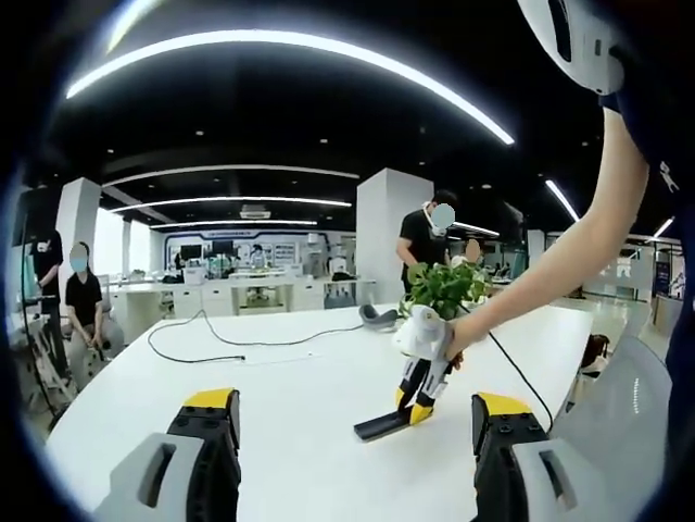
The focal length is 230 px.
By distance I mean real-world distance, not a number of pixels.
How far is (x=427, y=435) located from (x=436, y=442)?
21mm

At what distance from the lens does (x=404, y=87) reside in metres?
1.52

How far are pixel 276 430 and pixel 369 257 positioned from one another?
3522 millimetres

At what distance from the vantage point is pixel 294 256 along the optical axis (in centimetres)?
547.0

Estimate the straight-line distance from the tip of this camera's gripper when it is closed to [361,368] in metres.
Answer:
0.48

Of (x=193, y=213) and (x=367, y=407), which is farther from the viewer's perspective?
(x=193, y=213)

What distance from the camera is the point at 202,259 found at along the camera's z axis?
4505 mm

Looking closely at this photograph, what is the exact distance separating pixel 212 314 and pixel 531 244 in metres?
7.47

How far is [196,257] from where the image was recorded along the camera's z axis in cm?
434.8

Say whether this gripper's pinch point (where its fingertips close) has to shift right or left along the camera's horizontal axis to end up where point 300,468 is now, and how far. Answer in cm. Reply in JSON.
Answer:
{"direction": "left", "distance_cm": 8.1}

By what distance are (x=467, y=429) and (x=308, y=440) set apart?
10.44 inches

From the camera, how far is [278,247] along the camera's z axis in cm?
527.0

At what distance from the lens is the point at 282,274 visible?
342.9 centimetres

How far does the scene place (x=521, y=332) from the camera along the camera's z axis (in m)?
0.77

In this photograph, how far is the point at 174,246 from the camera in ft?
14.36

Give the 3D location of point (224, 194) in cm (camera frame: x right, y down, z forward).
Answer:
(-295.0, -190.9, 406.9)

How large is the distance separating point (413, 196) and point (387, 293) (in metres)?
1.61

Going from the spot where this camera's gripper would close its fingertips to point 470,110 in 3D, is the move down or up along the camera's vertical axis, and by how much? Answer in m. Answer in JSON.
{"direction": "up", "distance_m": 1.605}

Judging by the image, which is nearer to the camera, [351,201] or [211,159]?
[211,159]

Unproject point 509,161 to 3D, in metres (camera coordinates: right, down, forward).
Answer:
(2.163, -1.749, 2.462)

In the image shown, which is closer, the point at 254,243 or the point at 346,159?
the point at 346,159

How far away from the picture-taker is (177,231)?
4.38 meters

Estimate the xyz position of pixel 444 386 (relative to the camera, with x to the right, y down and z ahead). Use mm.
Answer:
(136, 168, 326)

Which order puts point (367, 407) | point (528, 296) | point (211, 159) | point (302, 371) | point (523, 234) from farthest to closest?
1. point (211, 159)
2. point (523, 234)
3. point (302, 371)
4. point (367, 407)
5. point (528, 296)

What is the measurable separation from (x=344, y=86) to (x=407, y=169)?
6.549 ft

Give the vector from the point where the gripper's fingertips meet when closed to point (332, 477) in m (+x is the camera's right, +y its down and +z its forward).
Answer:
(-0.034, 0.208, 0.096)

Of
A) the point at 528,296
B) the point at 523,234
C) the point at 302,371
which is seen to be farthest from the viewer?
the point at 523,234
